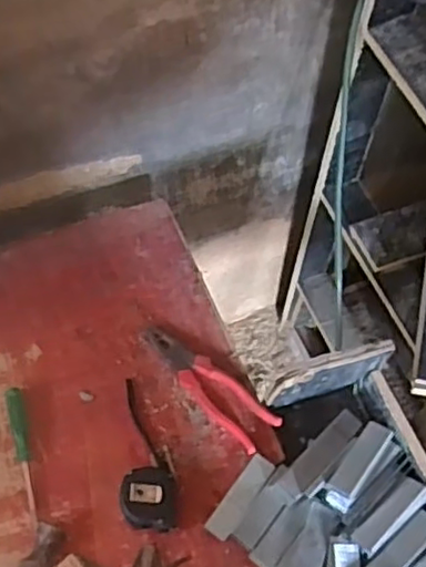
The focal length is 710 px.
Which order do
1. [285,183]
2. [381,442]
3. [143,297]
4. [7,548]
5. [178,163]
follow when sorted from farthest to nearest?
1. [285,183]
2. [178,163]
3. [143,297]
4. [381,442]
5. [7,548]

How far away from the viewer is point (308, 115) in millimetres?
1087

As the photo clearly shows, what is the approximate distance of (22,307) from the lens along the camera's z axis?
0.880m

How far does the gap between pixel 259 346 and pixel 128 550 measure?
86.7cm

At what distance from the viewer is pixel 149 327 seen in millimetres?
872

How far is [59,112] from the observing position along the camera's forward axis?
85.1cm

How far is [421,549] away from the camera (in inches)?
29.85

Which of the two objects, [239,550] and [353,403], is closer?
[239,550]

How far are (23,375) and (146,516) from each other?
231 millimetres

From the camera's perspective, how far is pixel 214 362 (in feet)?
2.814

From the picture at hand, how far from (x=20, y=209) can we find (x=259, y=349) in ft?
2.440

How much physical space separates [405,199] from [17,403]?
82.5 cm

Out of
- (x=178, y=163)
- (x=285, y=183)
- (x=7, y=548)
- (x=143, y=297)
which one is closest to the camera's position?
(x=7, y=548)

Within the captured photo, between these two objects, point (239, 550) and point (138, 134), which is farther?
point (138, 134)

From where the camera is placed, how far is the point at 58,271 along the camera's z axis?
2.989 feet

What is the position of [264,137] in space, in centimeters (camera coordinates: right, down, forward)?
(7.6, -21.6, 108.0)

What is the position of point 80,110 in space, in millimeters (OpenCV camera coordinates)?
(-161, -210, 863)

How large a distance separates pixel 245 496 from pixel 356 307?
93.5 cm

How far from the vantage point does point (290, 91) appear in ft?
3.353

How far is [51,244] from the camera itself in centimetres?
93.4

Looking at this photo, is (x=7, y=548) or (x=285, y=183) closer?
(x=7, y=548)

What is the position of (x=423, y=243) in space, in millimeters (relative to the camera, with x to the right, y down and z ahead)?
(304, -58, 1060)

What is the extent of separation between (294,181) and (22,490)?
69.2cm
